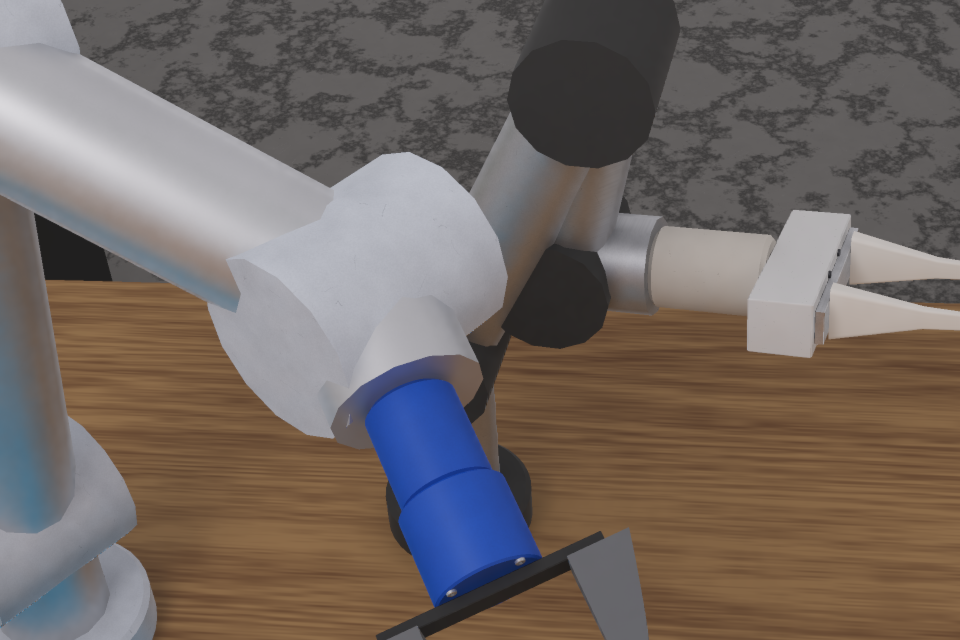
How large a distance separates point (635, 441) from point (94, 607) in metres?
0.45

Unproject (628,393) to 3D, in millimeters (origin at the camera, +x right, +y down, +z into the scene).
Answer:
(127, 63, 1307)

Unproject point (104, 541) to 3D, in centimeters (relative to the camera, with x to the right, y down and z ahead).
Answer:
(-26.0, 15.3, 105.7)

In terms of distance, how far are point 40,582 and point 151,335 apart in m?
0.41

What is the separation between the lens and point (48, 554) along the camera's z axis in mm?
1018

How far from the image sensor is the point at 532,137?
0.90 meters

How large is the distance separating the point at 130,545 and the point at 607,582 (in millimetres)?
617

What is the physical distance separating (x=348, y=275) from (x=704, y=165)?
2.50m

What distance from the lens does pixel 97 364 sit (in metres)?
1.37

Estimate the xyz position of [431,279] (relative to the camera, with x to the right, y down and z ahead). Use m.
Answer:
(-0.024, -0.020, 0.754)

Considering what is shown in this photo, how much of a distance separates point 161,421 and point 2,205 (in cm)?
52.9

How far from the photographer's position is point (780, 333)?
0.94m

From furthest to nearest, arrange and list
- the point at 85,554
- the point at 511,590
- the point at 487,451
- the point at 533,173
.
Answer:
the point at 487,451, the point at 85,554, the point at 533,173, the point at 511,590

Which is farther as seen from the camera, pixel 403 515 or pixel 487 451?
pixel 487 451

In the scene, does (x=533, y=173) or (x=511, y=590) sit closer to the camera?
(x=511, y=590)

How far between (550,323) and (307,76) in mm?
2586

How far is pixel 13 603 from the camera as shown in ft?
3.32

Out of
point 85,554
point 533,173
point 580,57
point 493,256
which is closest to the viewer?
point 493,256

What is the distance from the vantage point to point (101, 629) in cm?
109.8

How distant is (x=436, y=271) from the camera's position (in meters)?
0.76

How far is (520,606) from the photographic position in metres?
1.14

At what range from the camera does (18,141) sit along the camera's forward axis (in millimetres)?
731

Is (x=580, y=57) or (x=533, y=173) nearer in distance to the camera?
(x=580, y=57)
